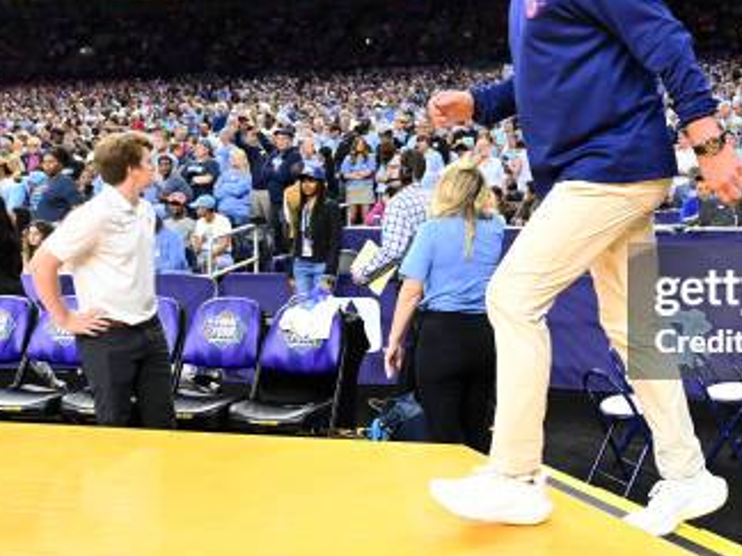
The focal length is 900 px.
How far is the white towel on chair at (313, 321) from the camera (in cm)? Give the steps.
Edges: (280, 318), (335, 318)
True size: about 33.4 cm
Size in the image = 335 - 280 = 55 px
Depth = focal length * true size / size in the image = 900 * 33.4 / 55 = 546.5 cm
